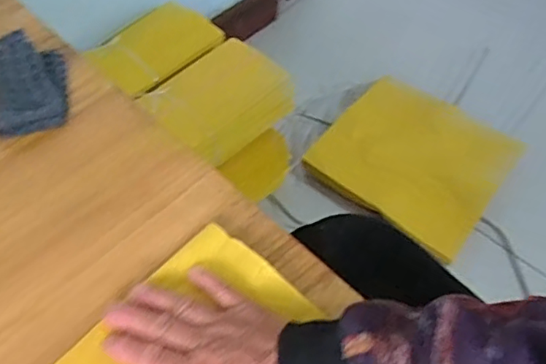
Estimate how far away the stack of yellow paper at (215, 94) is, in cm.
85.1
